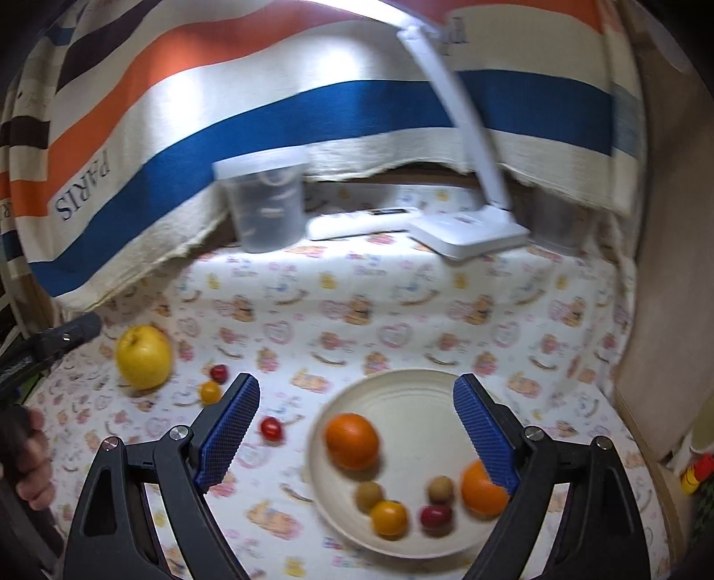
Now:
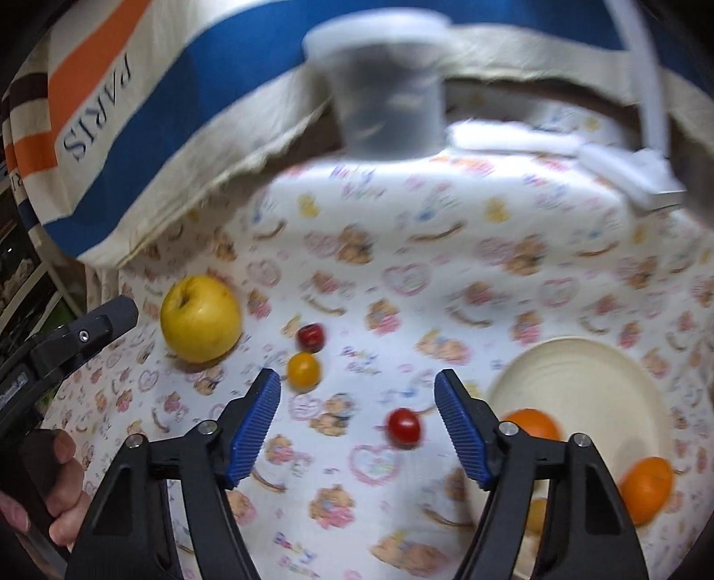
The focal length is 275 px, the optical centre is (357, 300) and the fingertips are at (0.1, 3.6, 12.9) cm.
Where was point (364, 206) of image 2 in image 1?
[244, 282]
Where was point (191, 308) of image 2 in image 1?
[139, 347]
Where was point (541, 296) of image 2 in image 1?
[382, 339]
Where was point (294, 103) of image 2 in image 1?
[207, 210]
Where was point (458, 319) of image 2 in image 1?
[320, 360]
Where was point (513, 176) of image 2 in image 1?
[338, 255]
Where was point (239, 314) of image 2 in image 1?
[171, 357]
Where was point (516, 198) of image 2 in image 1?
[339, 271]
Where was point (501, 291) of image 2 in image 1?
[346, 338]
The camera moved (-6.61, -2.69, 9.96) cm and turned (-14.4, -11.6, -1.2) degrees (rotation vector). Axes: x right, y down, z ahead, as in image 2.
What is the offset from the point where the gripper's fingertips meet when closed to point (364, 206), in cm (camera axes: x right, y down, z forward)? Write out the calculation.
In image 1: (244, 282)
Lens distortion: too large to triangulate
Depth by eye ≈ 18.0 cm
Right of the camera ≈ 0.5 cm
Down from the camera ≈ -6.4 cm
Offset = (right, down, depth) - fingertips = (0.5, -6.4, 18.0) - (0.1, 3.6, 12.9) = (0.4, -10.0, 5.1) cm
Between the fingers? no
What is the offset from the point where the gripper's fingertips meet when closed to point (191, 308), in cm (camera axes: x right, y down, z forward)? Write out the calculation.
In image 1: (139, 347)
Lens distortion: too large to triangulate
Depth by eye ≈ 21.0 cm
Right of the camera ≈ -14.6 cm
Down from the camera ≈ 0.7 cm
Offset = (right, down, depth) - fingertips = (-14.6, 0.7, 21.0) - (0.1, 3.6, 12.9) = (-14.7, -2.9, 8.1) cm
Between the fingers? no
